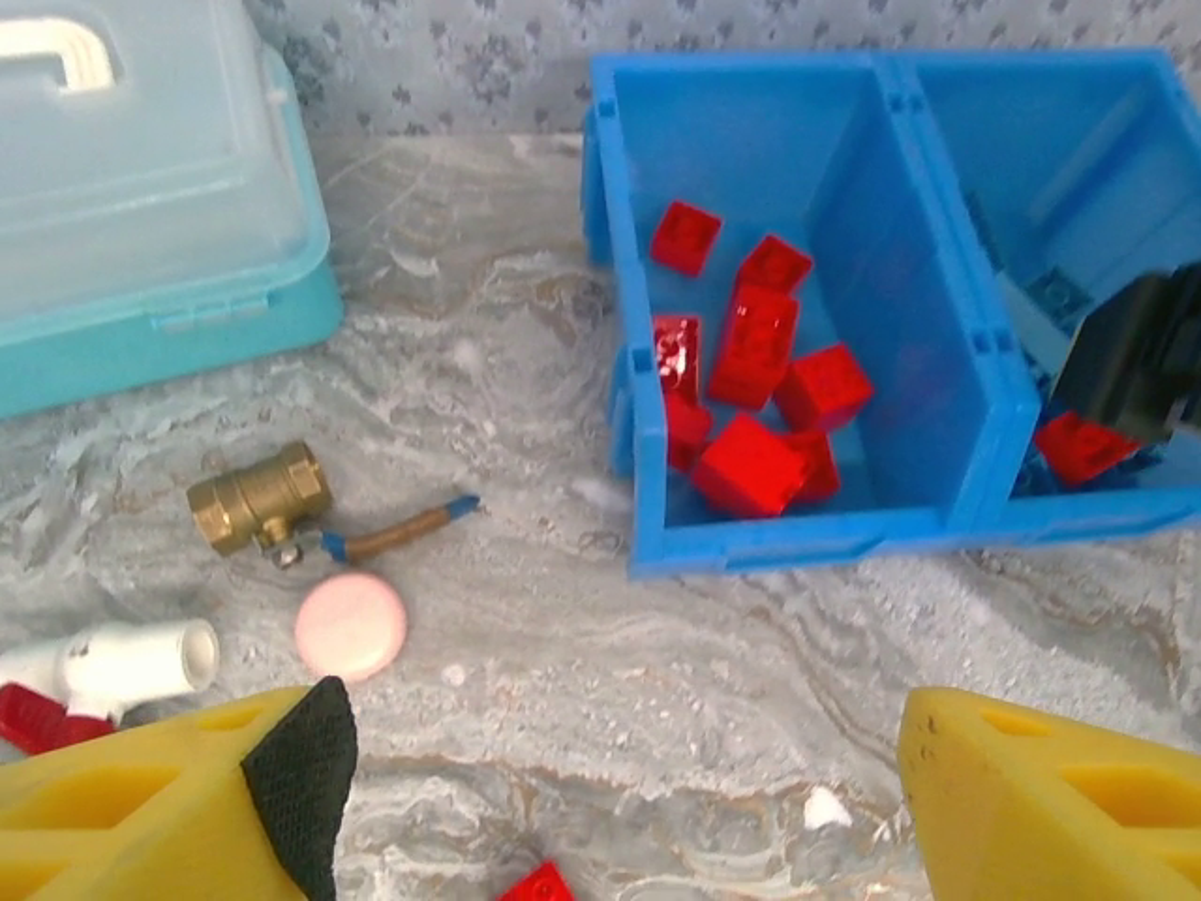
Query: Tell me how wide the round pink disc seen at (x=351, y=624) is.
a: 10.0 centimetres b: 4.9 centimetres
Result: b
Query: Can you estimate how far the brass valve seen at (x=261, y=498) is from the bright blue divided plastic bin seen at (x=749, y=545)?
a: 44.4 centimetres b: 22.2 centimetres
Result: b
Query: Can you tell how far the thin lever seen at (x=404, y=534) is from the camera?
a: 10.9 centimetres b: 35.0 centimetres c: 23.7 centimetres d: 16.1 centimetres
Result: b
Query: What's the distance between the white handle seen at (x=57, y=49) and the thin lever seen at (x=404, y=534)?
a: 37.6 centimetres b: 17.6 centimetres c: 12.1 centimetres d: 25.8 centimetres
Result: d
